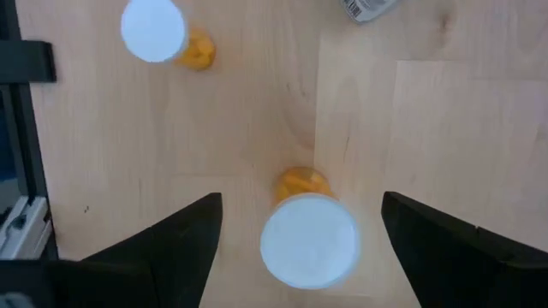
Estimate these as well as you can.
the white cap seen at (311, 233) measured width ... 4.1 cm
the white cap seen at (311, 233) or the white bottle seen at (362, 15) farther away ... The white bottle
